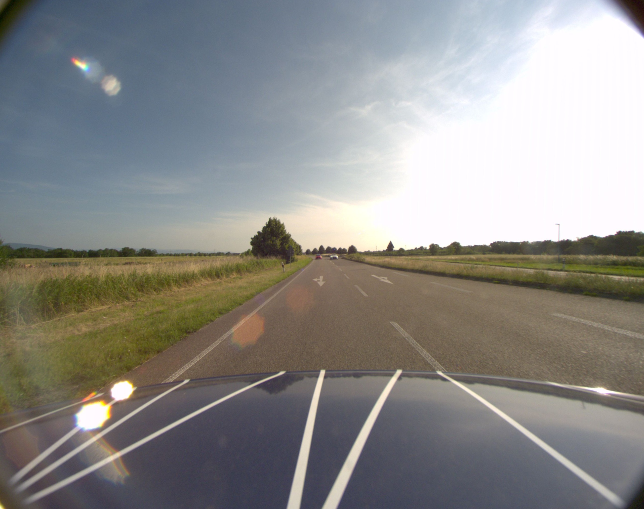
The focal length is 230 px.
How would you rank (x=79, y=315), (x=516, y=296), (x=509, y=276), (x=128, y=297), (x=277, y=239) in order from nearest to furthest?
(x=79, y=315) → (x=516, y=296) → (x=128, y=297) → (x=509, y=276) → (x=277, y=239)

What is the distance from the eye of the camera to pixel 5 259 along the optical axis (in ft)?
76.3

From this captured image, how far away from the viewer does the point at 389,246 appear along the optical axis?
22.9 m

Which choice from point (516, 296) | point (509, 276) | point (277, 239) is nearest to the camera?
point (516, 296)

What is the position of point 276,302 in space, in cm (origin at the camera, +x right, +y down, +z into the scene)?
(-170, 164, 823)

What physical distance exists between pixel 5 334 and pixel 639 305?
1589cm

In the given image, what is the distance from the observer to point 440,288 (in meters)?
9.91

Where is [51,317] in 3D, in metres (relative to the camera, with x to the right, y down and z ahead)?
(-7.28, 1.61, 6.06)

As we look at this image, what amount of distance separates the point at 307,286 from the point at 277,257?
1225 inches

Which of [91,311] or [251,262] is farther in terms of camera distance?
[251,262]

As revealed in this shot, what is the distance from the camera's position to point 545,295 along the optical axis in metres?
7.86

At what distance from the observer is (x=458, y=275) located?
12728mm

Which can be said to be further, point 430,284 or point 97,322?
point 430,284

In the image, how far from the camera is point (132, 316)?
6.84 meters

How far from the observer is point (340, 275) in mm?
16729

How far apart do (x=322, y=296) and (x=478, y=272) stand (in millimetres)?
9424

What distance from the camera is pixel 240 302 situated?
7891mm

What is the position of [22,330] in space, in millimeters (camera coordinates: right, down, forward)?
(-7402, 1804, 5564)

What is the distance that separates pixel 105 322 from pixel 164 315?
1.50 meters

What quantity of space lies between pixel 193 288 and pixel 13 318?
22.8 ft

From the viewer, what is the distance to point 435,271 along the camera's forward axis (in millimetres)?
14682

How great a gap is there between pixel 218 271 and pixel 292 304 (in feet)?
32.8
